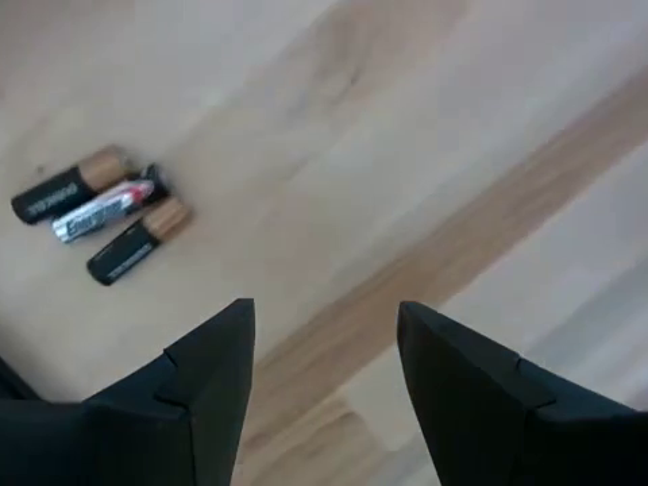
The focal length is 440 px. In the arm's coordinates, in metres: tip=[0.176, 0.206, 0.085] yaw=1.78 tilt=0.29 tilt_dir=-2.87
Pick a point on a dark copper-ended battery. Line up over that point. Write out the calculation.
Dark copper-ended battery: pixel (74, 186)
Where the gripper would land: (316, 279)
Offset right in the picture ≈ -0.102 m
Offset up in the picture ≈ 0.042 m
Picture right, in the arm's axes = (cos(yaw), sin(yaw)) = (cos(1.78), sin(1.78)) = (-0.208, 0.978)
Picture up, in the arm's axes = (-sin(yaw), cos(yaw)) = (-0.978, -0.208)
Move = offset right × picture right + offset up × picture up = -0.102 × (-0.208, 0.978) + 0.042 × (-0.978, -0.208) = (-0.020, -0.108) m
Goal = tip + move = (0.176, 0.206) + (-0.020, -0.108) = (0.156, 0.098) m
Distance to move = √((-0.020)² + (-0.108)²) = 0.110 m
Lined up to begin with (within 0.02 m)? 0.110 ≥ 0.02, so no
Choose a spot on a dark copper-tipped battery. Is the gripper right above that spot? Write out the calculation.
Dark copper-tipped battery: pixel (161, 223)
Where the gripper would land: (316, 279)
Offset right in the picture ≈ -0.067 m
Offset up in the picture ≈ 0.026 m
Picture right, in the arm's axes = (cos(yaw), sin(yaw)) = (cos(1.78), sin(1.78)) = (-0.208, 0.978)
Picture up, in the arm's axes = (-sin(yaw), cos(yaw)) = (-0.978, -0.208)
Move = offset right × picture right + offset up × picture up = -0.067 × (-0.208, 0.978) + 0.026 × (-0.978, -0.208) = (-0.011, -0.071) m
Goal = tip + move = (0.176, 0.206) + (-0.011, -0.071) = (0.165, 0.135) m
Distance to move = √((-0.011)² + (-0.071)²) = 0.072 m
Lined up (within 0.02 m)? 0.072 ≥ 0.02, so no
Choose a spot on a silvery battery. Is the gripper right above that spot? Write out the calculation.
Silvery battery: pixel (116, 203)
Where the gripper would land: (316, 279)
Offset right in the picture ≈ -0.084 m
Offset up in the picture ≈ 0.035 m
Picture right, in the arm's axes = (cos(yaw), sin(yaw)) = (cos(1.78), sin(1.78)) = (-0.208, 0.978)
Picture up, in the arm's axes = (-sin(yaw), cos(yaw)) = (-0.978, -0.208)
Move = offset right × picture right + offset up × picture up = -0.084 × (-0.208, 0.978) + 0.035 × (-0.978, -0.208) = (-0.017, -0.089) m
Goal = tip + move = (0.176, 0.206) + (-0.017, -0.089) = (0.159, 0.117) m
Distance to move = √((-0.017)² + (-0.089)²) = 0.091 m
Lined up (within 0.02 m)? 0.091 ≥ 0.02, so no
